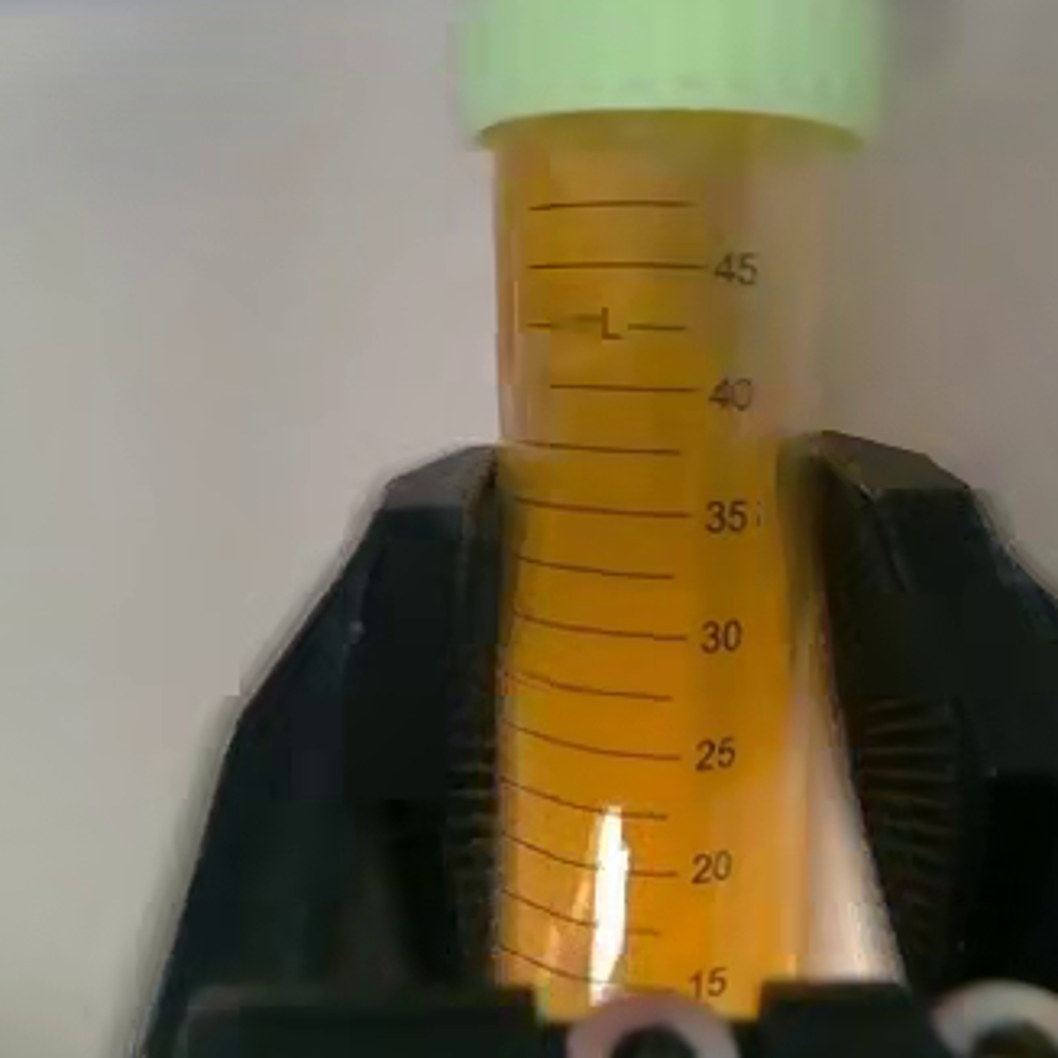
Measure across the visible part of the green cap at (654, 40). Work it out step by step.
Actual size ≈ 3.3 cm
Edges: (464, 39), (884, 42)
Apparent size = sqrt((884 - 464)^2 + (42 - 39)^2) = 420 px
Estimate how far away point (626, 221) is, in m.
0.10
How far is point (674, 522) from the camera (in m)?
0.10
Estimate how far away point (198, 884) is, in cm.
6.6
